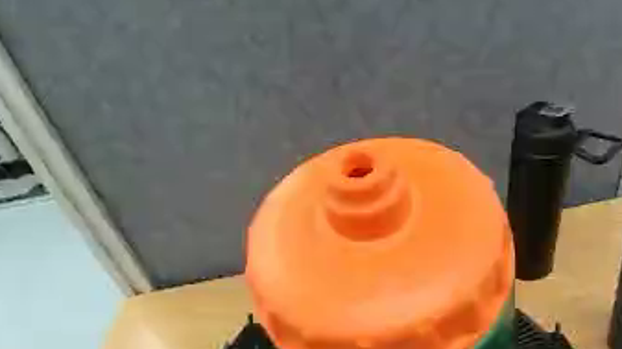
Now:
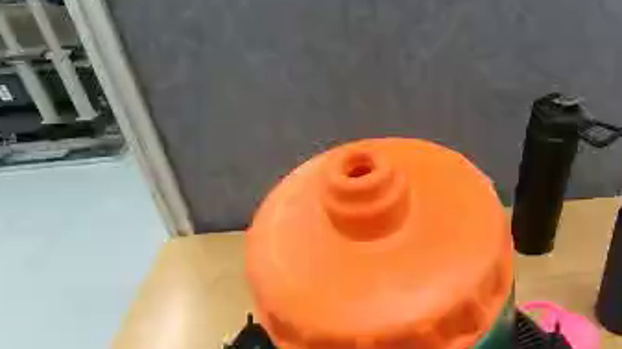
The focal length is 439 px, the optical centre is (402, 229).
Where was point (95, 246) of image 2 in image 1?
[66, 289]
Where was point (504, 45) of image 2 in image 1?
[477, 48]
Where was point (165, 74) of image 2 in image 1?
[90, 121]
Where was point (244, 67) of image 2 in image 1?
[181, 103]
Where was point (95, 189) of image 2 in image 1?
[62, 226]
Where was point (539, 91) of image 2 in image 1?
[521, 99]
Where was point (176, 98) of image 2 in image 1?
[107, 146]
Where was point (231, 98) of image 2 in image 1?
[172, 139]
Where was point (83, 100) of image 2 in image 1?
hidden
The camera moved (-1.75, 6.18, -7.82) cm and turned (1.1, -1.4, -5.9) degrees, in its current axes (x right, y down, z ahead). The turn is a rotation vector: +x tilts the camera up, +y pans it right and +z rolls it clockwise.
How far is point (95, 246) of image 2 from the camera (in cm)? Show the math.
In image 1: (66, 289)
Lens distortion: small
Without the rotation = (66, 289) rotated by (-1.1, 1.4, 5.9) degrees = (77, 263)
Parallax in x = 77 - 95 = -18 px
Pixels from centre = 77 - 402 = -325 px
Depth = (focal length * move right - pixels from centre * move ahead) / parallax = (439 * (-1.75) - (-325) * (-7.82)) / (-18) = (-768.25 - 2541.5) / (-18) = -3309.75 / (-18) = 183.9 cm
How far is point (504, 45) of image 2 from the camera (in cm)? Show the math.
In image 1: (477, 48)
Lens distortion: small
Without the rotation = (477, 48) rotated by (-1.1, 1.4, 5.9) degrees = (505, 66)
Parallax in y = 66 - 45 = 21 px
Pixels from centre = 66 - 229 = -163 px
Depth = (focal length * move down - pixels from centre * move ahead) / parallax = (439 * 6.18 - (-163) * (-7.82)) / 21 = (2713.02 - 1274.66) / 21 = 1438.36 / 21 = 68.5 cm
